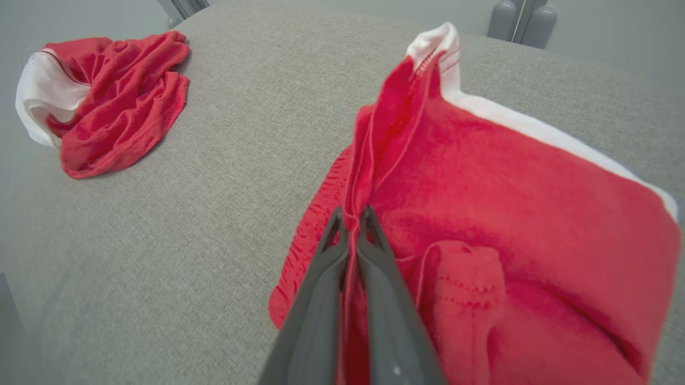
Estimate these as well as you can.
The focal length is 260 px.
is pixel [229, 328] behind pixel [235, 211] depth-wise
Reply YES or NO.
NO

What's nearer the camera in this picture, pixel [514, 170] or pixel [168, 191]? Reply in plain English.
I'd say pixel [514, 170].

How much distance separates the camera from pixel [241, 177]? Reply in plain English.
About 21.5 cm.

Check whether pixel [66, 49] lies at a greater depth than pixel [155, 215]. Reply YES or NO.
YES

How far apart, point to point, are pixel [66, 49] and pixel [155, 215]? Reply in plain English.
Best guess: 23.6 cm.

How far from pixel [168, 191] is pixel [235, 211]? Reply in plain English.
Around 7.8 cm.

